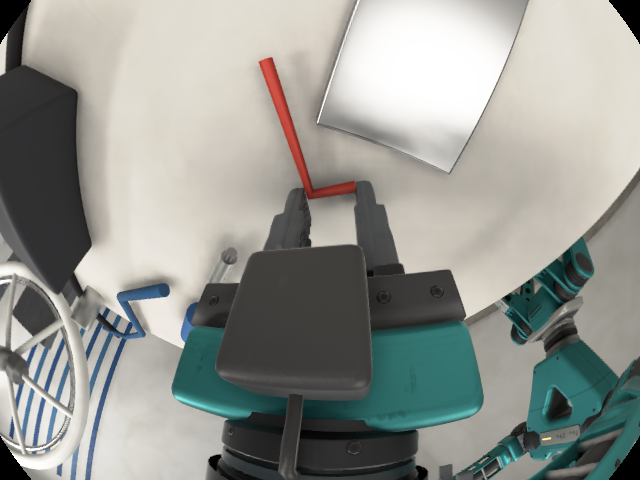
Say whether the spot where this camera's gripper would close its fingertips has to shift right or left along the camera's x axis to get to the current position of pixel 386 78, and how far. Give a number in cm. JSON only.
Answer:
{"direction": "right", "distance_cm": 2.8}

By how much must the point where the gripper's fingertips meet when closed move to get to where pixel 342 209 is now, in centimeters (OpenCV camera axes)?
(0.9, 0.3, 1.8)

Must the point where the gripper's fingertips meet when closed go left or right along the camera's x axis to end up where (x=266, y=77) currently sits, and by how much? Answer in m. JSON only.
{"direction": "left", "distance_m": 0.037}

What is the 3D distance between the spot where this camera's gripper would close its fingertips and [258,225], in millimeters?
72

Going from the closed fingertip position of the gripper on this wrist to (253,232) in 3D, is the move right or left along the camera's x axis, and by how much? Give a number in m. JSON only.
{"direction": "left", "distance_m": 0.068}

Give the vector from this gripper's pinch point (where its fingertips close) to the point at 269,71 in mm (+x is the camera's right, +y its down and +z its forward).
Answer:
(-35, -60, -64)

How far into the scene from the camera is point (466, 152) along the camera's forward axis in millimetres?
130

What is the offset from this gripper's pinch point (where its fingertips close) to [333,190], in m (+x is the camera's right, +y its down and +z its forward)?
(0.000, -0.004, -0.014)

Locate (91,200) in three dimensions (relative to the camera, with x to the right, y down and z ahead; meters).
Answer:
(-0.286, -0.049, 0.176)

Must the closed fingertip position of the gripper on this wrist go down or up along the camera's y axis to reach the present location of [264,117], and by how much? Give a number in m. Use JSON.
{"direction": "up", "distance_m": 0.051}

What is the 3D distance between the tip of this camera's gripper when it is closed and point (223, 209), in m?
0.094

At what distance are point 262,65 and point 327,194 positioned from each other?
0.289 ft

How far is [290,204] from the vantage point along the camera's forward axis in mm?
135

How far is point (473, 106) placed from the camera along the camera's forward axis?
101 mm

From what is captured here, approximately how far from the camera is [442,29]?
7.2cm

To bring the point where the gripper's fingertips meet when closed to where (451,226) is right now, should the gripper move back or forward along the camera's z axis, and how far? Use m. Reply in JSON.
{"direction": "forward", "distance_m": 0.021}

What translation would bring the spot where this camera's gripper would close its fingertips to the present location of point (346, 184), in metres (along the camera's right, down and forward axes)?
(0.008, -0.008, -0.016)

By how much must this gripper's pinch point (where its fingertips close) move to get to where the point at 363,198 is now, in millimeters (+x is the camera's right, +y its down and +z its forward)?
(16, 3, -29)
